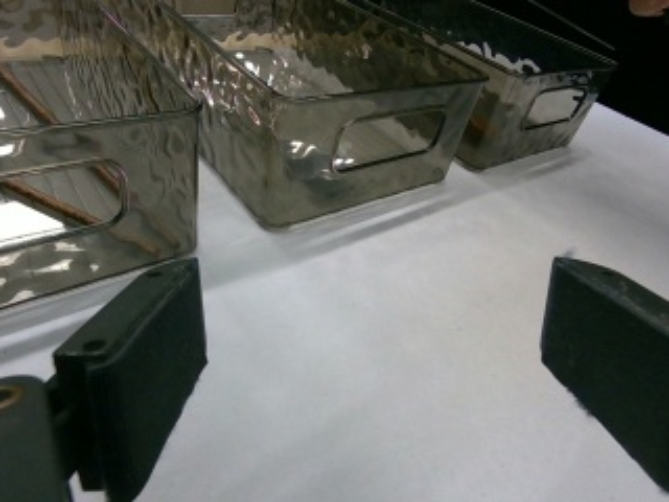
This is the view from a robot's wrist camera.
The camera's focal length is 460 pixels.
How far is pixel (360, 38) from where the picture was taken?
I'd say 14.6 inches.
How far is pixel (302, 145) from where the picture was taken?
I'd say 8.6 inches.
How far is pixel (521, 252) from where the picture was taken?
I'd say 11.0 inches.
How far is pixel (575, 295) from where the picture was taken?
I'd say 3.4 inches.
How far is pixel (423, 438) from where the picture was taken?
I'd say 6.8 inches.
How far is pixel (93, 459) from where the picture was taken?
I'd say 2.7 inches.
